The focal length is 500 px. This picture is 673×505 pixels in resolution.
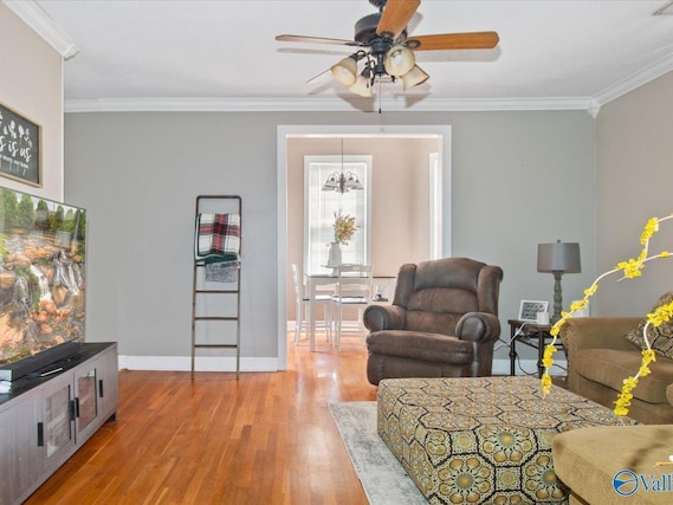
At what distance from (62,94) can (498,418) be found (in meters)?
3.46

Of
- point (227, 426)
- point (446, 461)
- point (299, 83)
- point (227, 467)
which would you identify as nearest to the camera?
point (446, 461)

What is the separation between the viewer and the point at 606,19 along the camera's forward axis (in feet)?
10.8

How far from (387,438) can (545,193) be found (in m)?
3.20

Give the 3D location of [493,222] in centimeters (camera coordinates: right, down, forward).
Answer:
(156, -29, 501)

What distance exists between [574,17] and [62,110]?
11.4ft

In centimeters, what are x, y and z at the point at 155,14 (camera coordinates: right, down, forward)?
(-114, -150, 318)

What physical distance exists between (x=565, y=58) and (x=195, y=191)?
3471 mm

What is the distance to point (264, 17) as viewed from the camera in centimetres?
322

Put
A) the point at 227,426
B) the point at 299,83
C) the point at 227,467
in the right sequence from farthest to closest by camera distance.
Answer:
the point at 299,83 > the point at 227,426 > the point at 227,467

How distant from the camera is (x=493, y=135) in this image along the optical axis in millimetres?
5025

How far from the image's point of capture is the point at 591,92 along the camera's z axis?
4770 mm

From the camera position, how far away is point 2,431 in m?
2.08

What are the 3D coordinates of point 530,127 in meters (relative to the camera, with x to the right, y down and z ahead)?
(1.92, -1.24, 5.02)

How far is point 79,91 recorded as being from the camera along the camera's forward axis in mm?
4676

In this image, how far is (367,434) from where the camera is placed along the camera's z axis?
10.5 ft

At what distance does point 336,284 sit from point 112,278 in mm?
2462

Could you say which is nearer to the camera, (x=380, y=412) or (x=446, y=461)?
(x=446, y=461)

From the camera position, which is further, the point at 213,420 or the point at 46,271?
the point at 213,420

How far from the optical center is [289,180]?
7.42 m

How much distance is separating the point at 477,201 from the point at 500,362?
159 cm

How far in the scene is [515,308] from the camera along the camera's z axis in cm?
497

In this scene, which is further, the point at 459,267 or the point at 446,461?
the point at 459,267
